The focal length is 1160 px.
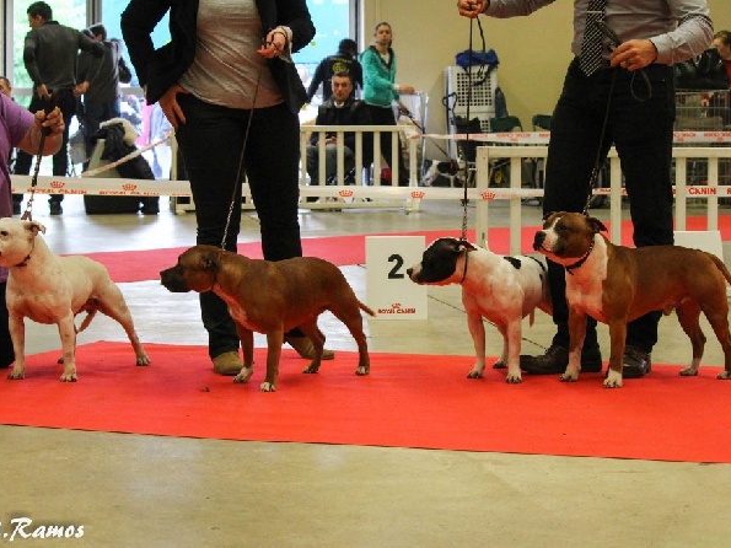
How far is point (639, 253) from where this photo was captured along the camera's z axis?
3.81 m

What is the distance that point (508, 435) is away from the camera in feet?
10.2

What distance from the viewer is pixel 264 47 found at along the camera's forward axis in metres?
3.84

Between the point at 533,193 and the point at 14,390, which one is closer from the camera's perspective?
the point at 14,390

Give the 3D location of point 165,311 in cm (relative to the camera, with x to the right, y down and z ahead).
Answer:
(-98, 18, 565)

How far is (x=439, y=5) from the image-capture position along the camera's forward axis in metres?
16.2

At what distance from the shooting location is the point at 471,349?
4647mm

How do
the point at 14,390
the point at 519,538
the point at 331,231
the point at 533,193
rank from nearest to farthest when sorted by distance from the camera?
1. the point at 519,538
2. the point at 14,390
3. the point at 533,193
4. the point at 331,231

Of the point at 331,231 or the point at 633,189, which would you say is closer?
the point at 633,189

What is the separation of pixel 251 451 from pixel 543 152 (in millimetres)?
3292

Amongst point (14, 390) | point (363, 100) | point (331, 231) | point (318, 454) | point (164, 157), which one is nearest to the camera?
point (318, 454)

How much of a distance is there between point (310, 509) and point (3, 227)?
1.73 m

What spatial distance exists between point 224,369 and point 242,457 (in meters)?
1.13

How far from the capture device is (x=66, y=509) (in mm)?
2438

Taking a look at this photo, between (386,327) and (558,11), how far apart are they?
460 inches

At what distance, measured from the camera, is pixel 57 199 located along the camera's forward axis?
12.1 metres

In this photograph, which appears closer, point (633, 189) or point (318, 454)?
point (318, 454)

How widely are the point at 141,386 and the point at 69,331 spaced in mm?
322

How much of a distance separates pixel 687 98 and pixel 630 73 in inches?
366

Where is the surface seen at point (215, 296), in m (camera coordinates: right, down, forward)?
(-0.53, 0.08, 4.10)

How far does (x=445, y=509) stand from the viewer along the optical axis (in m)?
2.47

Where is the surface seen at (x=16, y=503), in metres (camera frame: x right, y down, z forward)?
(-0.75, 0.49, 2.49)

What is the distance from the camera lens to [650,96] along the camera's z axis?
3.77 metres
